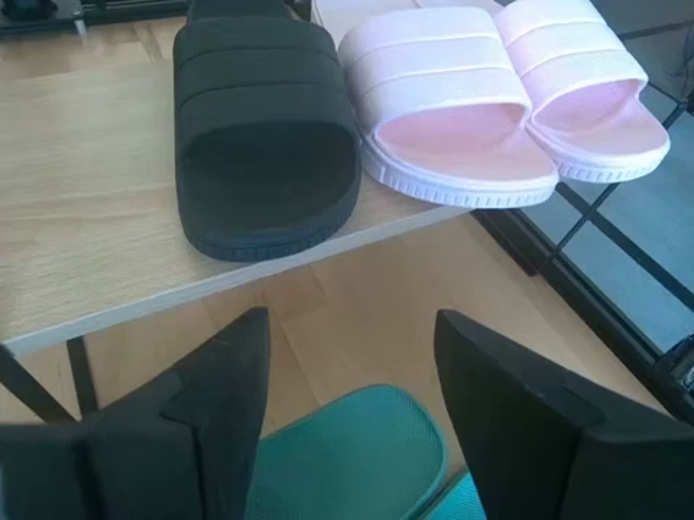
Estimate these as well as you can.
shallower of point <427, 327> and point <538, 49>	Point <538, 49>
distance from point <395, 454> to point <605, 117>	25 centimeters
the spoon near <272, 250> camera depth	No spoon in this image
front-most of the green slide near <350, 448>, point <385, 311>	The green slide near <350, 448>
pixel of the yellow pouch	Not in the image
